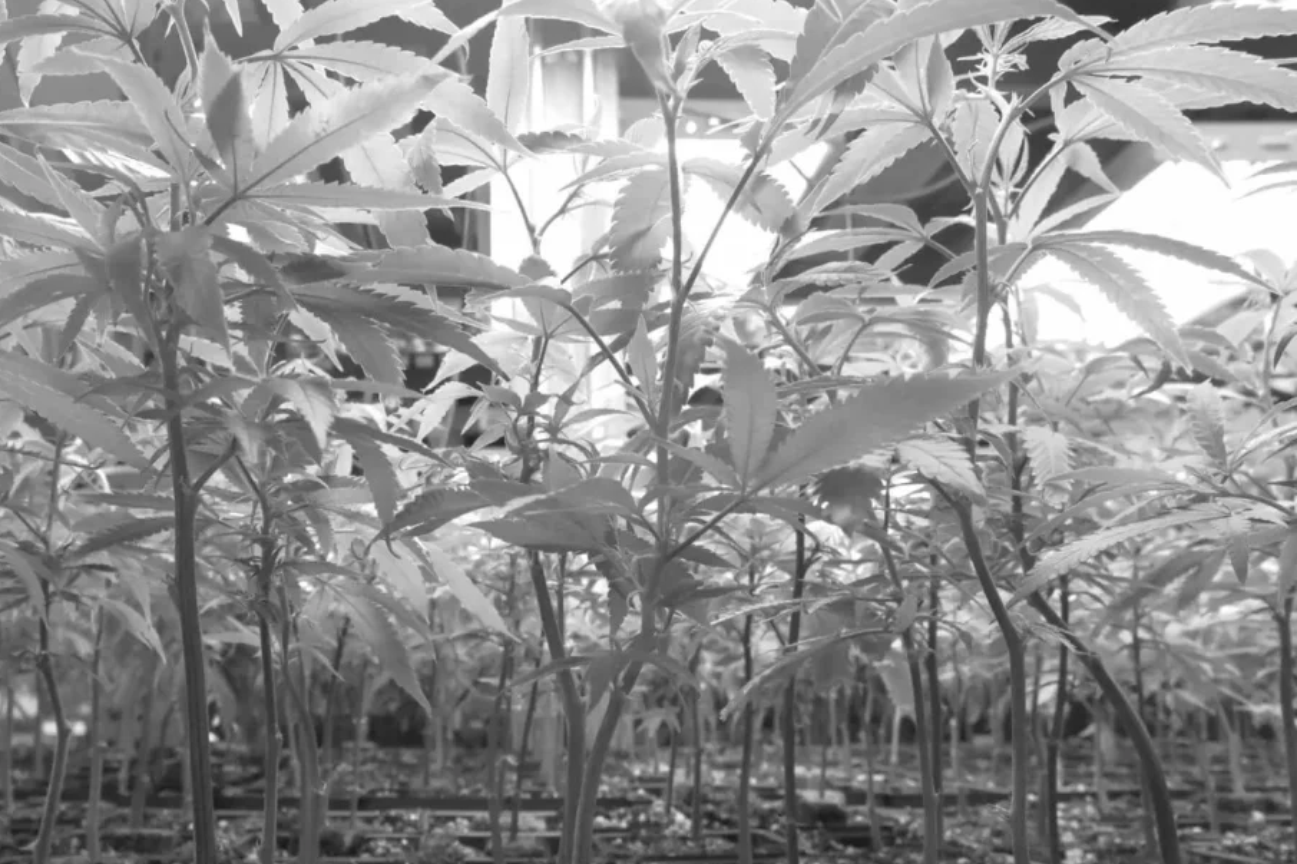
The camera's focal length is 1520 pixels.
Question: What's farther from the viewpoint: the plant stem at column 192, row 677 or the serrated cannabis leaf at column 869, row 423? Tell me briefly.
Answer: The plant stem is farther.

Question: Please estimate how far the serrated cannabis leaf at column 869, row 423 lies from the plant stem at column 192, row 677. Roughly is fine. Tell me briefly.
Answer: My estimate is 162 mm.

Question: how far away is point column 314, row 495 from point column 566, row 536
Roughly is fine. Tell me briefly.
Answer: 102 mm

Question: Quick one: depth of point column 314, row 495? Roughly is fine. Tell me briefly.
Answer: 407 mm, roughly.

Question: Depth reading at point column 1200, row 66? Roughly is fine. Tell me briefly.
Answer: Point column 1200, row 66 sits about 326 mm away.

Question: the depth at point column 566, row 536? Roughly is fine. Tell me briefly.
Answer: The depth is 331 mm.

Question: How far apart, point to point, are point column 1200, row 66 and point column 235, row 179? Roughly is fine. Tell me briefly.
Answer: It comes to 206 mm.

